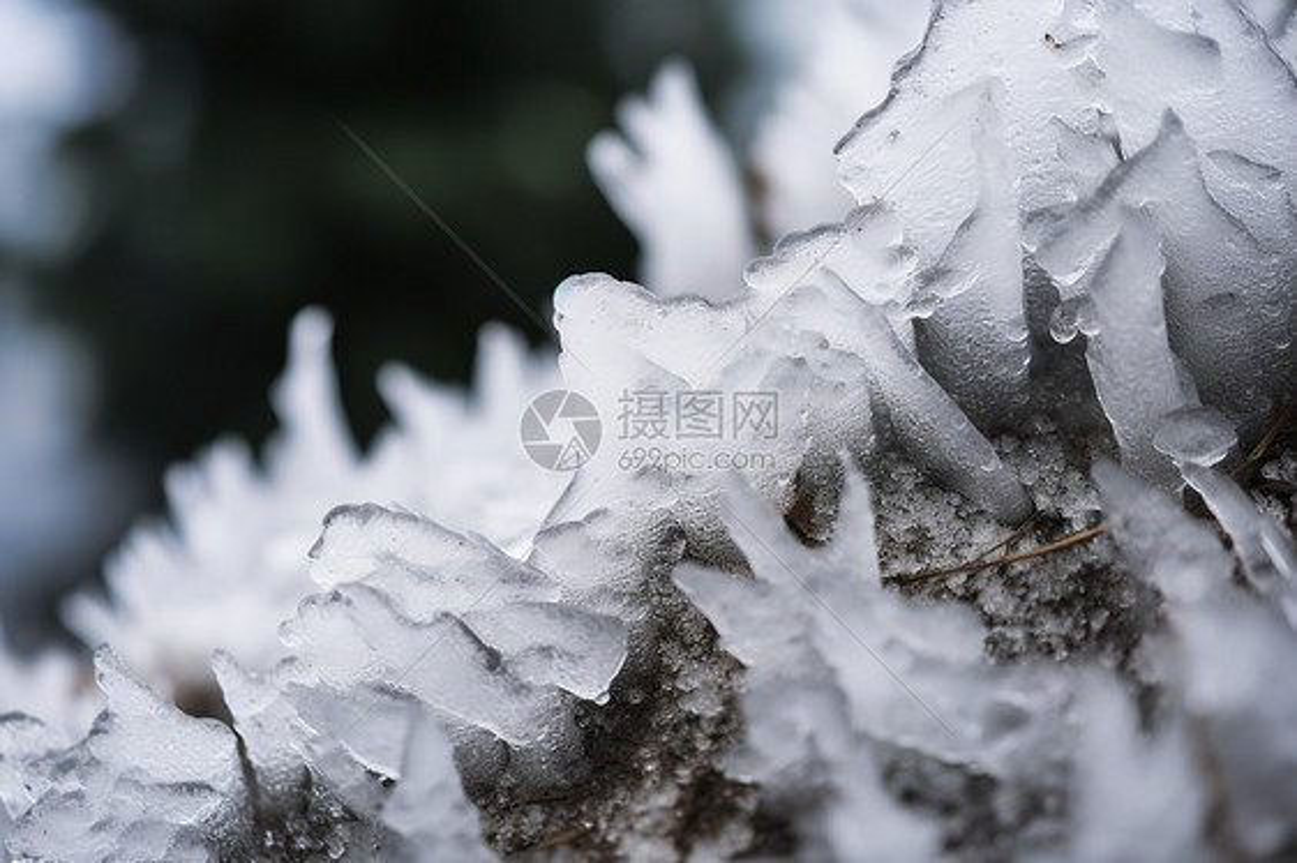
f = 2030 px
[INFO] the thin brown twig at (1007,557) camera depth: 9 inches
